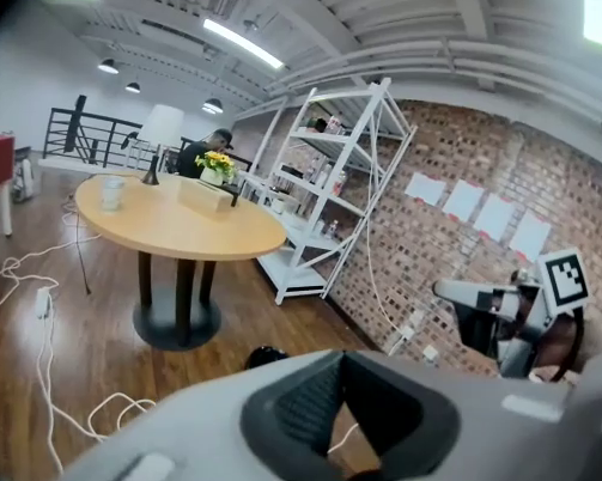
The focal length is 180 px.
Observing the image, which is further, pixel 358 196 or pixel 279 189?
pixel 279 189

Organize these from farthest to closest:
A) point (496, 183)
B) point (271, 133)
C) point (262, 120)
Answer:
point (262, 120), point (271, 133), point (496, 183)

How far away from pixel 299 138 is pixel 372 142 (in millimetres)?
762

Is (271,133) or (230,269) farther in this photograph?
(271,133)

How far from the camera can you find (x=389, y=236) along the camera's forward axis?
4.519 feet

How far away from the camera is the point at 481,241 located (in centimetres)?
83.7

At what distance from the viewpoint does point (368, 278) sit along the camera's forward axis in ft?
4.80

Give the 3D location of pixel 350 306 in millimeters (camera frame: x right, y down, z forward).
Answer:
(444, 615, 1547)

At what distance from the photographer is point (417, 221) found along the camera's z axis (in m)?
1.22

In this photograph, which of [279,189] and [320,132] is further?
[279,189]

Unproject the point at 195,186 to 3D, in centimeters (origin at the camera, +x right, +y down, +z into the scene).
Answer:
(-46.3, -24.2, 75.5)

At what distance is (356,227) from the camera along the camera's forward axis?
158.9 cm

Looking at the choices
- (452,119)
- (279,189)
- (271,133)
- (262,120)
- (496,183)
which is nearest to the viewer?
(496,183)

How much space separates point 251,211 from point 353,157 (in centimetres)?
106.2

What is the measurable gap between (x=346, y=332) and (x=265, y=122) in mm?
4622

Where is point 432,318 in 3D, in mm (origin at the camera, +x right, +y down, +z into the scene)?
(921, 548, 989)

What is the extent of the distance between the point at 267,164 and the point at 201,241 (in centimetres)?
324.1

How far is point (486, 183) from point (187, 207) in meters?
1.74

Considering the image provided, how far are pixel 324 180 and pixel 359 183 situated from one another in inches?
20.16

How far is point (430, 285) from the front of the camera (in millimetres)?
1057

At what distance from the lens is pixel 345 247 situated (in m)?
1.66

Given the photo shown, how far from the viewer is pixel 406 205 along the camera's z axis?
130.6 cm

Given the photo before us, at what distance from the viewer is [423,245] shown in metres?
1.15
